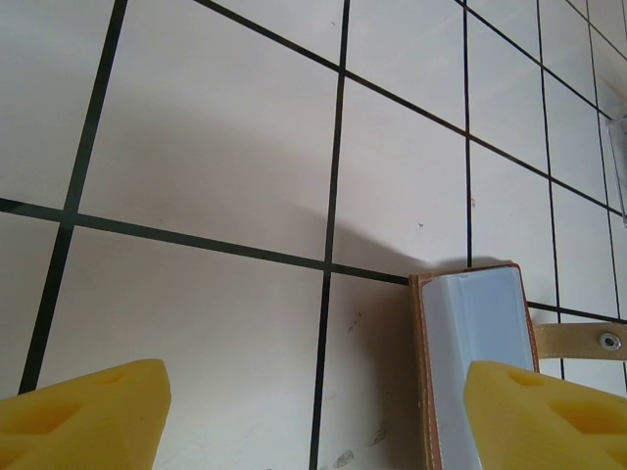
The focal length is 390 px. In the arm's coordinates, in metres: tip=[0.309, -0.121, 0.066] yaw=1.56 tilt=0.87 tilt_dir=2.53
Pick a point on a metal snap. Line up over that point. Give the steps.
Metal snap: pixel (610, 342)
Going straight down, the gripper lands at: (228, 360)
Error right in the picture ≈ 0.214 m
Error up in the picture ≈ 0.003 m
Picture right, in the arm's axes = (cos(yaw), sin(yaw)) = (cos(1.56), sin(1.56)) = (0.011, 1.000)
Picture up, in the arm's axes = (-sin(yaw), cos(yaw)) = (-1.000, 0.011)
Move = error right * picture right + error up * picture up = 0.214 * (0.011, 1.000) + 0.003 * (-1.000, 0.011) = (-0.001, 0.214) m
New position = tip + move = (0.309, -0.121) + (-0.001, 0.214) = (0.308, 0.093) m
Distance to move = sqrt((-0.001)^2 + 0.214^2) = 0.214 m
Lined up before the move (within 0.02 m)? 0.214 >= 0.02, so no
